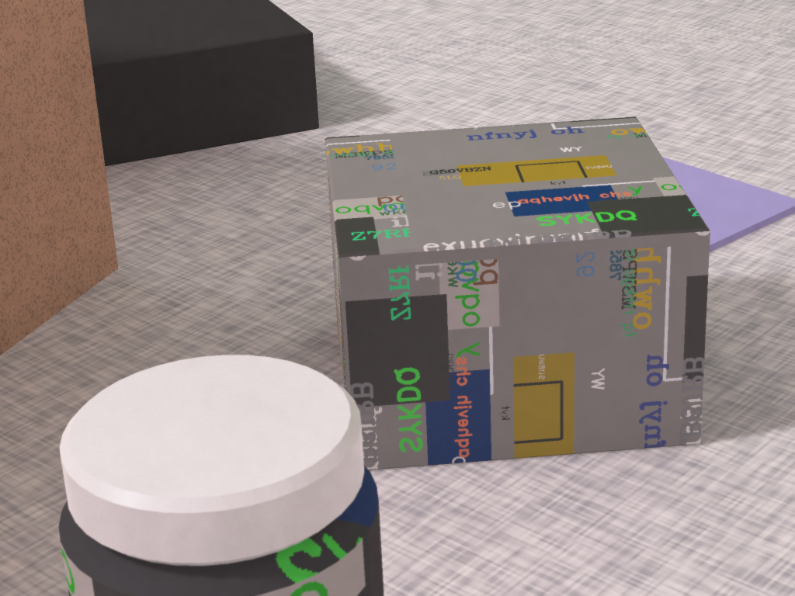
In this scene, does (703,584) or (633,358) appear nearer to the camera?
(703,584)

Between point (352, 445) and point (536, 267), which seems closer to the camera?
point (352, 445)

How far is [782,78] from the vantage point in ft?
2.684

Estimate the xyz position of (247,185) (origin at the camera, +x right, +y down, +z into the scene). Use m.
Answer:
(-0.067, -0.050, 0.716)

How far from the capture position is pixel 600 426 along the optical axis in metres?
0.495

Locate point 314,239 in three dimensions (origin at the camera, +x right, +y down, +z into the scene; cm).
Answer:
(-3.4, -2.4, 65.9)

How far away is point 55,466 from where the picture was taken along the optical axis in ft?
1.662

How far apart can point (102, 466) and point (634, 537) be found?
0.202 meters

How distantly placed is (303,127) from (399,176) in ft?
0.875

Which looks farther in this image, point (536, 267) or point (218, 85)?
point (218, 85)

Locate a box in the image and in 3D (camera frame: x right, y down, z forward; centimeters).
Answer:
(516, 292), at (3.5, -0.2, 47.3)

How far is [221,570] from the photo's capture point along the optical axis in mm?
297

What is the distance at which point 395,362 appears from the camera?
48.0 centimetres

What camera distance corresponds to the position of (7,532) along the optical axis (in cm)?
47.4

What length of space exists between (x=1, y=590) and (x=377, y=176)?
175 millimetres

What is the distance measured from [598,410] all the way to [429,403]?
0.173 ft

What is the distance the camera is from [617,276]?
0.473 meters

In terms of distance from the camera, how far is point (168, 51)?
2.421 ft
